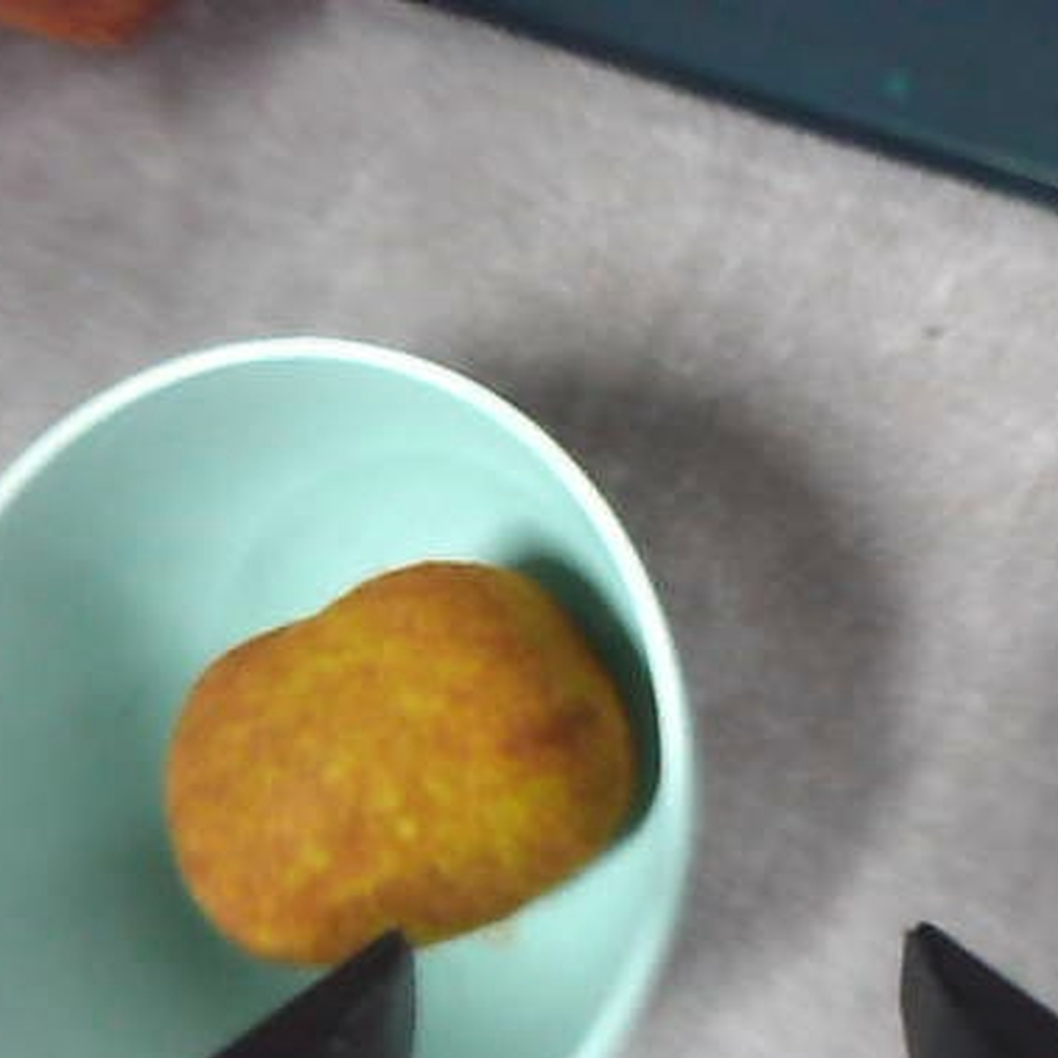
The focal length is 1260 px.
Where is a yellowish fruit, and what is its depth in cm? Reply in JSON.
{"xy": [401, 754], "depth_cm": 17.1}
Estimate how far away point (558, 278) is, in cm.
22.3
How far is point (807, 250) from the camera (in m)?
0.211
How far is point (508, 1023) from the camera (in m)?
0.192
